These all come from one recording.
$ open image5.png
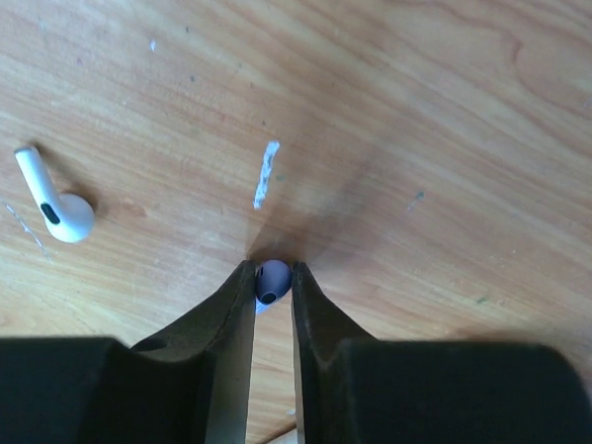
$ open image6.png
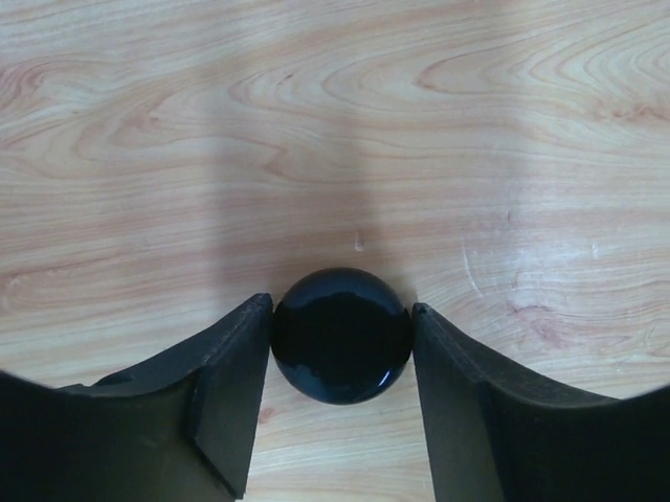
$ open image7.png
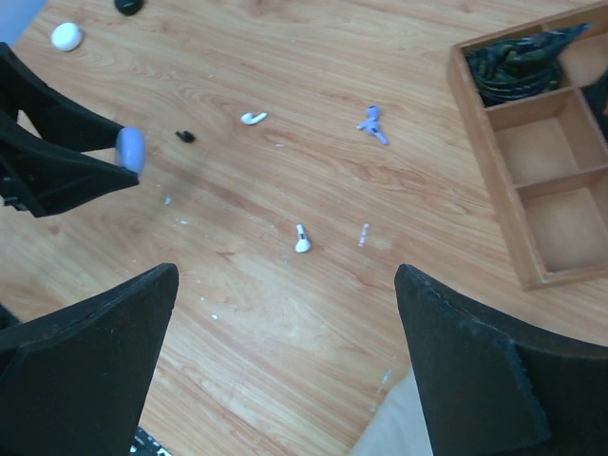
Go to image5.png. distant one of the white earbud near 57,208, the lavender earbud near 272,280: The lavender earbud.
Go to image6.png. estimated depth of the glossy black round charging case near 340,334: 13.3 cm.
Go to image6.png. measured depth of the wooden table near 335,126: 14.0 cm.
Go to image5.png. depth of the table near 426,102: 10.9 cm.
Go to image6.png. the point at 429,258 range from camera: 14.9 cm.
